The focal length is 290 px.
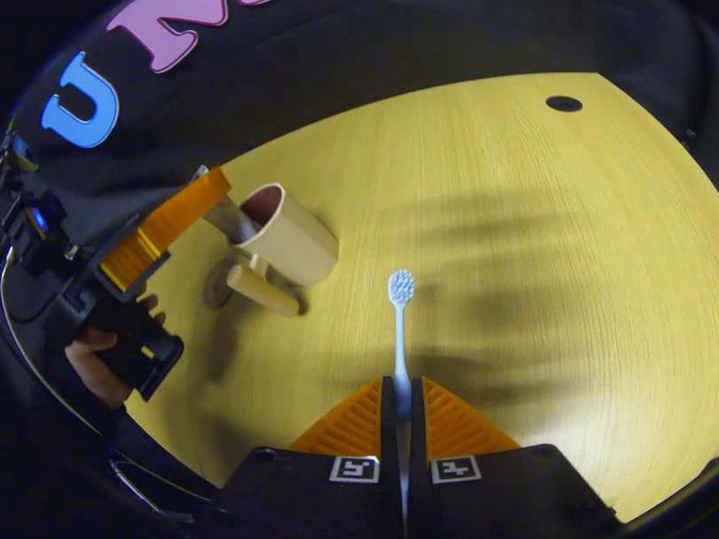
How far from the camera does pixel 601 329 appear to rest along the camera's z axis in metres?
0.160

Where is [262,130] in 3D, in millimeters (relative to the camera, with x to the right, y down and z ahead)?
(-221, -336, 530)

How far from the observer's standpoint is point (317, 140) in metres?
0.486

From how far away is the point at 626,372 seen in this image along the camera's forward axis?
0.132 meters

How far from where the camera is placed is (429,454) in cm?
7.5

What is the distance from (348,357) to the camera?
25.8 centimetres

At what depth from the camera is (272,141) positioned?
58.0cm

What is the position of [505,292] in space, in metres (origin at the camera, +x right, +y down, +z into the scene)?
(0.121, 0.023, 0.215)

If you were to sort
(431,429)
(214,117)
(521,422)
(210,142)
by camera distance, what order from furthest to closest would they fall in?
(210,142), (214,117), (521,422), (431,429)

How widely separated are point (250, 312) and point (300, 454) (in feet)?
0.999

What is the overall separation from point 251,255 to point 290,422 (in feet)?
0.640

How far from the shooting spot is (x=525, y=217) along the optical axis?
0.769 ft

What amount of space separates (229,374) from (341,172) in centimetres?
35.3

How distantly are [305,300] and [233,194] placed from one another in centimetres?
37.6

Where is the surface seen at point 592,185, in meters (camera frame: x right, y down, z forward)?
(0.235, -0.097, 0.209)

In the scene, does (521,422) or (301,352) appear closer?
(521,422)

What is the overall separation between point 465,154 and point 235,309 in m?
0.378

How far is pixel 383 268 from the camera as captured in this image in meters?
0.285

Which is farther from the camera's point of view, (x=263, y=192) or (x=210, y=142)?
(x=210, y=142)

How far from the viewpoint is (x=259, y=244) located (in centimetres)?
24.8

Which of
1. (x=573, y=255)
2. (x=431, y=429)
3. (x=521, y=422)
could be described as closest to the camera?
(x=431, y=429)

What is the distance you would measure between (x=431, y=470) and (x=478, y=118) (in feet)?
1.405

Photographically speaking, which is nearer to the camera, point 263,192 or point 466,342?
point 466,342
